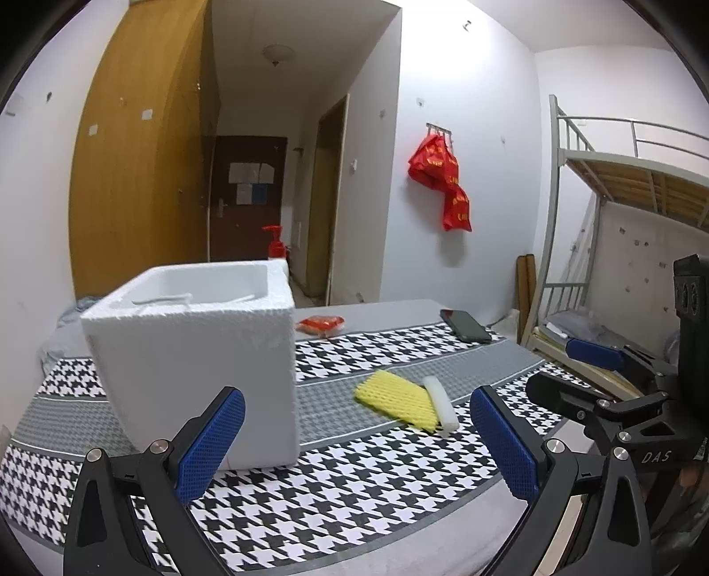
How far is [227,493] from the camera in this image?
182 millimetres

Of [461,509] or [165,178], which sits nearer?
[461,509]

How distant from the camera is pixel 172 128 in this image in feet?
3.474

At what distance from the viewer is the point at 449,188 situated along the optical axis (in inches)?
55.65

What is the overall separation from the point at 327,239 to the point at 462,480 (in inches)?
111.11

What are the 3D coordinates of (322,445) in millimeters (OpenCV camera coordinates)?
(-35, 143, 258)

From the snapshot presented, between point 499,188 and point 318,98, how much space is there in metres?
2.312

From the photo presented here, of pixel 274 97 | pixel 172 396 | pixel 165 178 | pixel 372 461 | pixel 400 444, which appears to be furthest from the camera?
pixel 274 97

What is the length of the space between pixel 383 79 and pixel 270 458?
6.457 feet

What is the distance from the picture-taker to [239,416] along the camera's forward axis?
0.100 m

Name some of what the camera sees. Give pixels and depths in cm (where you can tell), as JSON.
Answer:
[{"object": "yellow foam net sleeve", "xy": [394, 398]}, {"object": "white foam stick", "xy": [438, 406], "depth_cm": 30.4}, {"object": "white foam box", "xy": [199, 354], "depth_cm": 16.2}]

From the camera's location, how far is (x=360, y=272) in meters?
1.806

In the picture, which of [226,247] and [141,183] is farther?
[226,247]

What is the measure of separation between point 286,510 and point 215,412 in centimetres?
16.3

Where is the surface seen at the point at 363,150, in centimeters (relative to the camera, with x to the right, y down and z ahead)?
(4.8, -107.6, 164.0)

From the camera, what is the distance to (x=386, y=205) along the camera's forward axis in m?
1.455

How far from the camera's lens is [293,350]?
18.7 cm

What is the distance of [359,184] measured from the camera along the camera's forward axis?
5.682ft
